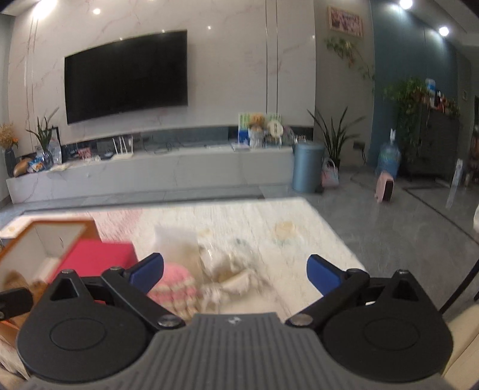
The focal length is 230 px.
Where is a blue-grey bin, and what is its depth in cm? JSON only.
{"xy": [308, 153], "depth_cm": 163.1}
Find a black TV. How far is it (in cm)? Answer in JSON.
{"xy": [140, 72], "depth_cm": 148.5}
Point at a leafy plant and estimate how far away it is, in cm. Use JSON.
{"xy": [335, 138], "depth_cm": 188.3}
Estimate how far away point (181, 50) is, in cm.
145.7
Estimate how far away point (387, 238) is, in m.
1.180
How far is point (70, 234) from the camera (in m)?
0.396
